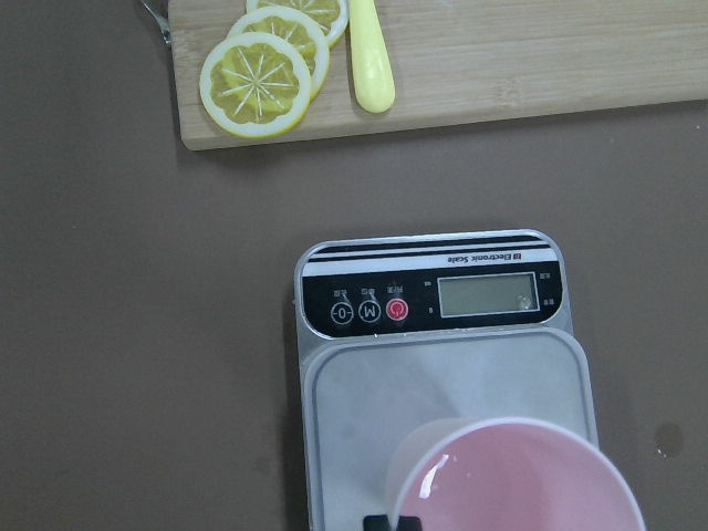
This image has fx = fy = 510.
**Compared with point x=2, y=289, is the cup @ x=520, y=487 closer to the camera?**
yes

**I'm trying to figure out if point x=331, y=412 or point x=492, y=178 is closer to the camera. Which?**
point x=331, y=412

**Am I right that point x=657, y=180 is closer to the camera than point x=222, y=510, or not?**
no

